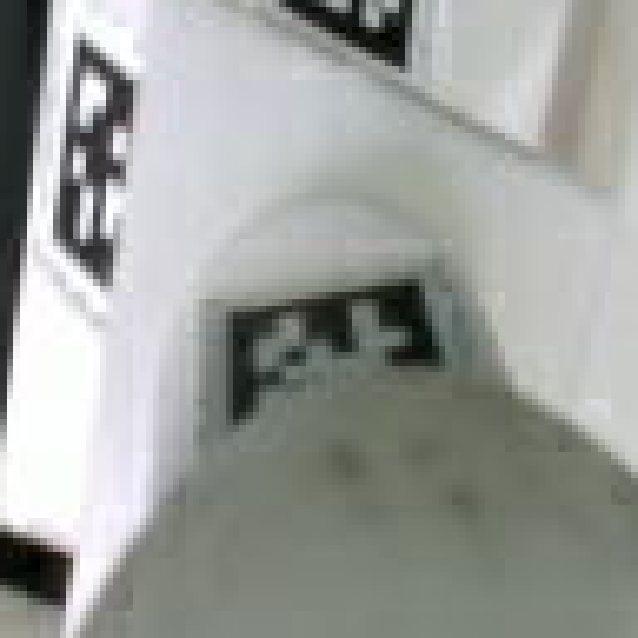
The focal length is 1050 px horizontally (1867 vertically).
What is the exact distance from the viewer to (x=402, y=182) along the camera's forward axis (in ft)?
0.395

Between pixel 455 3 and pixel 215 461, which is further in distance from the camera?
pixel 455 3

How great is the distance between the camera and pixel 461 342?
10.3 centimetres

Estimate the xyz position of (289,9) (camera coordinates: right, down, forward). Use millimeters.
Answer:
(-4, -25, 155)

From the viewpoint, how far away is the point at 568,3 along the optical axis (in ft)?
0.552

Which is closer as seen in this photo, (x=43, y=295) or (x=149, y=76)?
(x=149, y=76)

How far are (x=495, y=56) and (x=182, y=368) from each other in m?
0.074

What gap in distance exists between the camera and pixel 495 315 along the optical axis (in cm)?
12.4

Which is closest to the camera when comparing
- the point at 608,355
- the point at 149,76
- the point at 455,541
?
the point at 455,541

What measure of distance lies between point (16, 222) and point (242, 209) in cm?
7.6

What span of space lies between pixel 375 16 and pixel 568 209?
45mm

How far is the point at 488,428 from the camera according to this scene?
0.206ft

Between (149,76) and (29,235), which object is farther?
(29,235)

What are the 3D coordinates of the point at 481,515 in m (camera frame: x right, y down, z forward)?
(0.009, 0.006, 0.060)

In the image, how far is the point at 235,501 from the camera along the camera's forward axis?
64 millimetres

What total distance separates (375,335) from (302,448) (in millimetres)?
40

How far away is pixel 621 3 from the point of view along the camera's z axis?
16.8 cm

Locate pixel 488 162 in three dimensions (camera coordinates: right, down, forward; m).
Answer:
(0.019, -0.010, 0.121)

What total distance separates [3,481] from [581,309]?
10.1 centimetres

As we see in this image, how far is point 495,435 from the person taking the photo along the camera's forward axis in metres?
0.063

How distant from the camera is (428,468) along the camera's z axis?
62mm

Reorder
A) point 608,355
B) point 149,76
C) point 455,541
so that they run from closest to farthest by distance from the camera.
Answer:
point 455,541, point 149,76, point 608,355

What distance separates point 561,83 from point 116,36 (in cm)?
7.1
